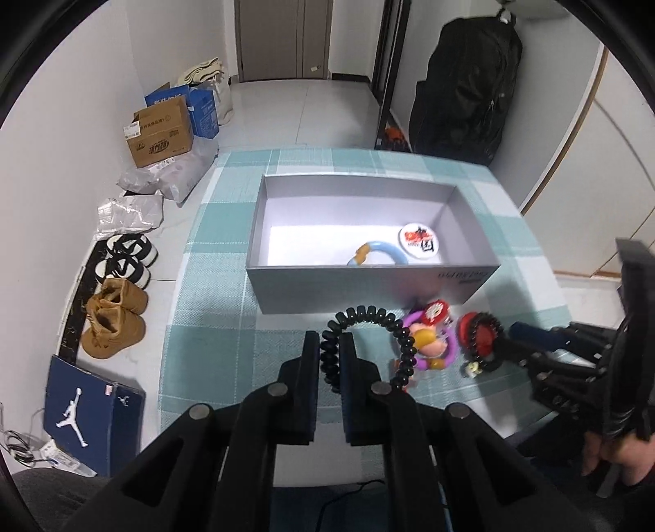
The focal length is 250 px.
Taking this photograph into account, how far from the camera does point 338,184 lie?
8.15 inches

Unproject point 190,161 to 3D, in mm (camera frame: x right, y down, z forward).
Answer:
(-547, -468, 823)

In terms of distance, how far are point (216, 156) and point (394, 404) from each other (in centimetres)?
124.5

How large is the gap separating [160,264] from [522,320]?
905 millimetres

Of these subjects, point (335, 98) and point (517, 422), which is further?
point (335, 98)

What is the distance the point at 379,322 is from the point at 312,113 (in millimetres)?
1603

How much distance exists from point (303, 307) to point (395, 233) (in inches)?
4.96

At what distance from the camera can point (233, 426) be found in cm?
6.7

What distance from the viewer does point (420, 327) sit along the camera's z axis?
17.6 cm

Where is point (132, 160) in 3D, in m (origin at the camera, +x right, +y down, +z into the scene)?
(-0.835, -0.507, 0.748)

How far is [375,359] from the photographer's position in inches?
7.10

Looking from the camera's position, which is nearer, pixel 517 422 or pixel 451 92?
pixel 517 422

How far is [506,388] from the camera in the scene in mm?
165

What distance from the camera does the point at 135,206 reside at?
2.292ft

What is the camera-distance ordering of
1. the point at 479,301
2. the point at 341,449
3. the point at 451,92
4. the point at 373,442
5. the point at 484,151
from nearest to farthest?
the point at 373,442
the point at 341,449
the point at 479,301
the point at 451,92
the point at 484,151

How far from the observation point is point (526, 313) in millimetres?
206

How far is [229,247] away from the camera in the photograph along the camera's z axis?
0.742 feet

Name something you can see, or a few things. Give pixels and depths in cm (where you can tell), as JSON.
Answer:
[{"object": "open grey box", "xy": [369, 287], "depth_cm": 16.7}, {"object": "black bead bracelet", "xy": [365, 316]}, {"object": "blue ring", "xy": [381, 254]}]
